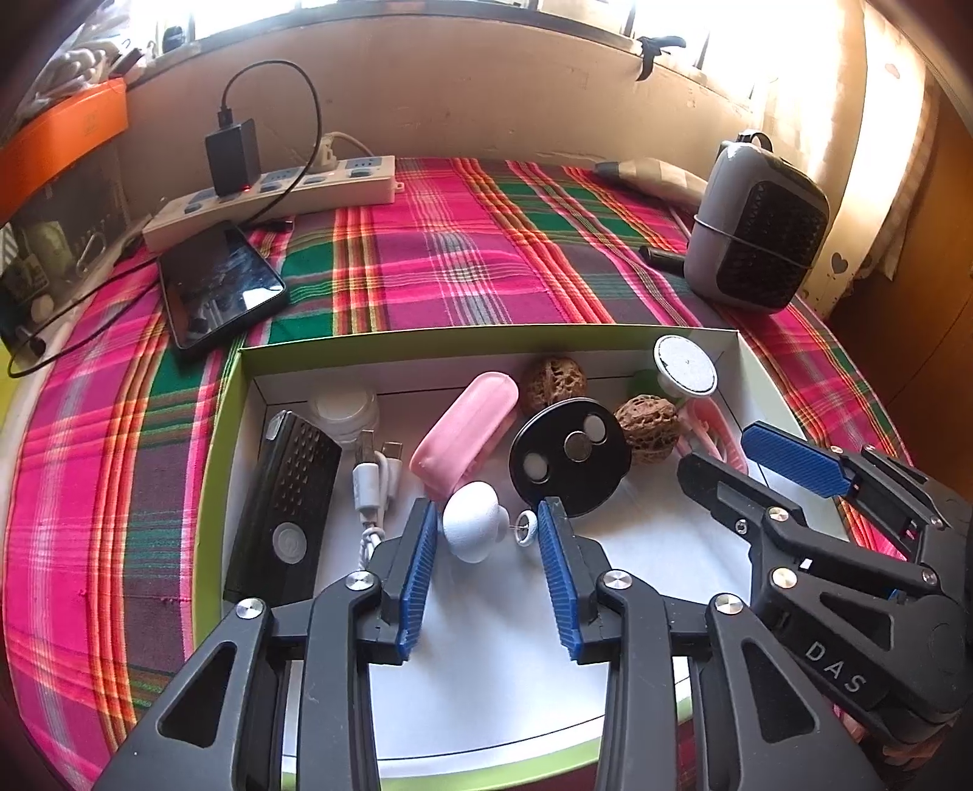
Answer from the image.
- How far back from the lens is the pink case?
- ~12.6 centimetres
- Give the depth of the black disc relative to the camera.
- ~12.9 centimetres
- how far is the plaid cloth located at (463, 256) from the black remote located at (286, 505) in real life
- ~18.6 centimetres
- If I'm looking through this camera, how far away is the grey fan heater?
- ~18.9 centimetres
- I need to know which is nearer the camera, the power strip or the small pin.
- The small pin
- open gripper how much for the white mushroom-shaped knob?
- ~2.0 centimetres
